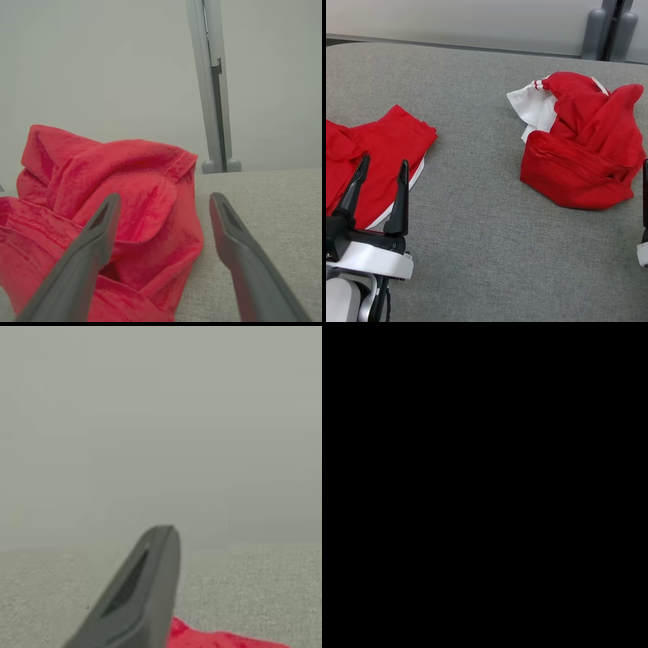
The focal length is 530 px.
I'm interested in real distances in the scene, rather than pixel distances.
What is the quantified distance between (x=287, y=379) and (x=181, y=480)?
199 mm

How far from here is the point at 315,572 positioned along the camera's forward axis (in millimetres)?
374

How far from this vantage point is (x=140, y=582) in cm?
9.1

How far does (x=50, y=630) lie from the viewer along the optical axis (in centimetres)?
35.1

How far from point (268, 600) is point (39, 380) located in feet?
1.589

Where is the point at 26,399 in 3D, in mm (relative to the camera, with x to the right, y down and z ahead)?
(-164, -111, 739)

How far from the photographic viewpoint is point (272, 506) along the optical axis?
28.60 inches

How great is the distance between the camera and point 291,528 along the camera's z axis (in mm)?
733

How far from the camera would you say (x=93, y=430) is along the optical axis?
2.419ft

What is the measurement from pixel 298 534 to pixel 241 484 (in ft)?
0.364

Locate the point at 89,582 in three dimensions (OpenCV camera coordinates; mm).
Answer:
(-49, 69, 406)

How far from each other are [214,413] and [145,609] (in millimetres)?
621

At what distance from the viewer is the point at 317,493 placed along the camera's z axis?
70.4 centimetres

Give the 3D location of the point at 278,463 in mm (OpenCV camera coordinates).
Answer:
(155, -32, 700)

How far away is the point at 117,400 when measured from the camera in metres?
0.714

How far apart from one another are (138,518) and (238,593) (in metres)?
0.425

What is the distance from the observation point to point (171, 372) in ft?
2.242
